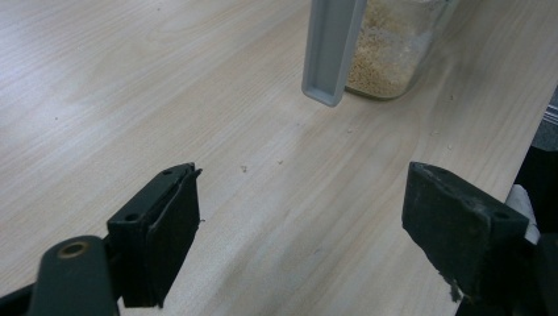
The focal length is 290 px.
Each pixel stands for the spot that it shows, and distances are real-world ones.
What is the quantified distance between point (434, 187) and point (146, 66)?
0.203 m

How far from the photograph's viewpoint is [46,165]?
160mm

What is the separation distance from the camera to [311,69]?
0.142m

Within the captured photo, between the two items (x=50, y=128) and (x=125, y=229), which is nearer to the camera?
(x=125, y=229)

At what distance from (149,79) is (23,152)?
0.085m

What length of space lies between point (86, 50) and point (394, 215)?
24.5 centimetres

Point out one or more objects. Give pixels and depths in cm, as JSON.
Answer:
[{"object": "lid", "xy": [332, 50], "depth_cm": 13.0}, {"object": "container", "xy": [388, 53], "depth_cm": 15.6}]

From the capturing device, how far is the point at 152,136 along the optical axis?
0.171 metres

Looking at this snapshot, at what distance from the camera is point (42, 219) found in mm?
143

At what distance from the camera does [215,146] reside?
167 mm

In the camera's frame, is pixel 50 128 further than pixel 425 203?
Yes

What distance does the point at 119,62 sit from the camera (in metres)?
0.209

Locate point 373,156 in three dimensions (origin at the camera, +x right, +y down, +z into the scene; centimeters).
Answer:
(5.3, -0.1, 16.2)

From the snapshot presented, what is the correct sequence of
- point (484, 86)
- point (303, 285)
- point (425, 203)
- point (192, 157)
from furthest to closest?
point (484, 86), point (192, 157), point (303, 285), point (425, 203)

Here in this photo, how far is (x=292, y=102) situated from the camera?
18.6cm

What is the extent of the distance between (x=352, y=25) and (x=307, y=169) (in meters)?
0.074

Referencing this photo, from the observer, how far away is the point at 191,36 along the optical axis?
0.226 metres

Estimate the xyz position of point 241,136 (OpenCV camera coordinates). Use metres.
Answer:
(-0.022, -0.013, 0.170)
